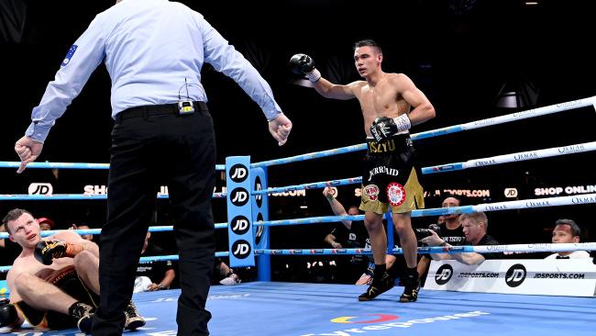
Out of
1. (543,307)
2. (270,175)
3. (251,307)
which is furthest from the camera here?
(270,175)

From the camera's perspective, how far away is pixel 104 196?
388cm

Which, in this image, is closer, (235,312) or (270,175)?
(235,312)

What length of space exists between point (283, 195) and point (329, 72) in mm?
2169

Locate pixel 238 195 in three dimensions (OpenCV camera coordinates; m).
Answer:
(-0.43, 0.20, 4.40)

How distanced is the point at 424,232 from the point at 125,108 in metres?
2.57

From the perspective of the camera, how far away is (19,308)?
251 cm

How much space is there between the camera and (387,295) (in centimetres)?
324

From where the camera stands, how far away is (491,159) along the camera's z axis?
9.39 ft

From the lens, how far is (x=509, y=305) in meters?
2.60

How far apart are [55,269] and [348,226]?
10.1ft

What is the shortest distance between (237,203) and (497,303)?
7.21 feet

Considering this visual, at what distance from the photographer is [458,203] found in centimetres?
441

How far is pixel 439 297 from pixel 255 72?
1.70 meters

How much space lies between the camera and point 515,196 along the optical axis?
11.6 meters

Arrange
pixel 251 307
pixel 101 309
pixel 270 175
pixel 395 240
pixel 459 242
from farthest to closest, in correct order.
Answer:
pixel 270 175 → pixel 395 240 → pixel 459 242 → pixel 251 307 → pixel 101 309

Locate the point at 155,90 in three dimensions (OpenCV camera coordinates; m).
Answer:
(-0.39, -0.21, 1.65)

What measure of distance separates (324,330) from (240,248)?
227 centimetres

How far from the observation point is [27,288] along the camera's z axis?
97.7 inches

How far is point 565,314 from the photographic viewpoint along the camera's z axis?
2291 millimetres

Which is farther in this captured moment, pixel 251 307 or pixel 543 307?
pixel 251 307

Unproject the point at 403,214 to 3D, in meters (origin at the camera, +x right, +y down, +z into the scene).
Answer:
(0.53, 0.23, 3.00)

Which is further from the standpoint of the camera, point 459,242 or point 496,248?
point 459,242
